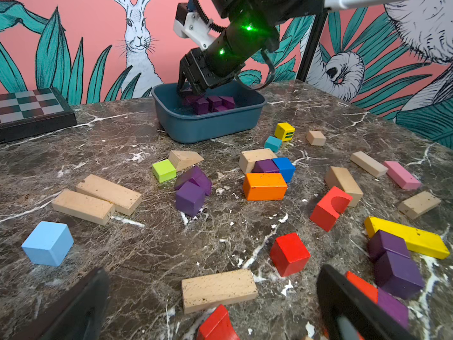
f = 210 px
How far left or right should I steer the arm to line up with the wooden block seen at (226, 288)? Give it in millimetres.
Right by 15 millimetres.
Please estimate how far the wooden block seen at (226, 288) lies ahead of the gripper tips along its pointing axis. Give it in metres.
0.072 metres.
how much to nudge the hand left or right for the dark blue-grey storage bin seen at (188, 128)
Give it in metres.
Left by 0.044 metres.
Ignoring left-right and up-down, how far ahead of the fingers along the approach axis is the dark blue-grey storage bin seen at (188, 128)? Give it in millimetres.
321 millimetres.
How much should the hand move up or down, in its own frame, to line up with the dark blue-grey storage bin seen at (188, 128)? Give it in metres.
Down by 0.052 metres.
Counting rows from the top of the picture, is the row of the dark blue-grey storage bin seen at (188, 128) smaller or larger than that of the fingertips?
Smaller.
